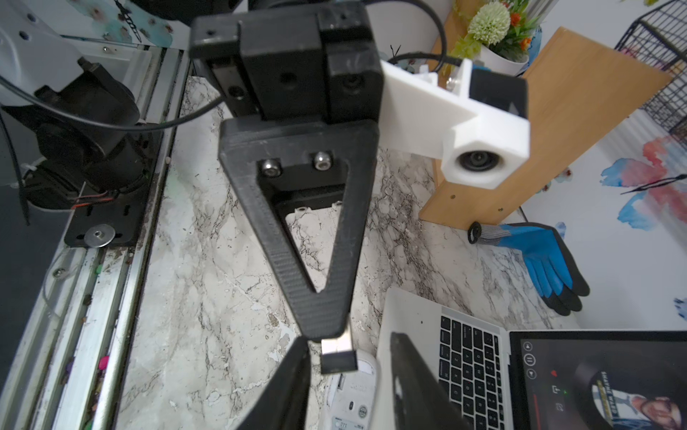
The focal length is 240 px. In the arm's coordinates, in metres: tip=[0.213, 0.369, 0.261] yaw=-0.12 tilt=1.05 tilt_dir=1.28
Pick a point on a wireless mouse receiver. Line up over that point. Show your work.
Wireless mouse receiver: pixel (336, 355)
Going straight down, the gripper lands at: (346, 350)
Error right in the picture ~ -0.007 m
Error up in the picture ~ -0.003 m
Picture right, in the arm's axes = (cos(yaw), sin(yaw)) = (cos(-0.12), sin(-0.12)) = (0.993, -0.120)
Picture up, in the arm's axes = (-sin(yaw), cos(yaw)) = (0.120, 0.993)
Move = error right * picture right + error up * picture up = -0.007 * (0.993, -0.120) + (-0.003) * (0.120, 0.993) = (-0.007, -0.002) m
New position = tip + move = (0.213, 0.369) + (-0.007, -0.002) = (0.206, 0.367) m
Length of the move = sqrt((-0.007)**2 + (-0.002)**2) = 0.007 m
Lined up to begin with (within 0.02 m)? 0.007 < 0.02, so yes
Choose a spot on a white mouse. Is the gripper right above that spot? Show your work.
White mouse: pixel (352, 402)
Going straight down, the gripper lands at: (346, 350)
Error right in the picture ~ 0.072 m
Error up in the picture ~ -0.032 m
Picture right, in the arm's axes = (cos(yaw), sin(yaw)) = (cos(-0.12), sin(-0.12)) = (0.993, -0.120)
Picture up, in the arm's axes = (-sin(yaw), cos(yaw)) = (0.120, 0.993)
Move = error right * picture right + error up * picture up = 0.072 * (0.993, -0.120) + (-0.032) * (0.120, 0.993) = (0.068, -0.040) m
New position = tip + move = (0.213, 0.369) + (0.068, -0.040) = (0.281, 0.329) m
Length of the move = sqrt(0.068**2 + (-0.040)**2) = 0.079 m
Lined up (within 0.02 m)? 0.079 >= 0.02, so no
